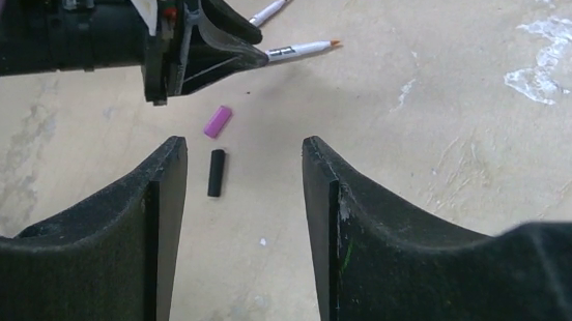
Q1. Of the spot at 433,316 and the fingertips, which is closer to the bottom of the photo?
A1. the spot at 433,316

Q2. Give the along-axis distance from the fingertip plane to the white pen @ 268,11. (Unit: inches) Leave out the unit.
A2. 9.6

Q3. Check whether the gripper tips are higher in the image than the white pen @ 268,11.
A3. no

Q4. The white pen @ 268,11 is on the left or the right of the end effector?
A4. right

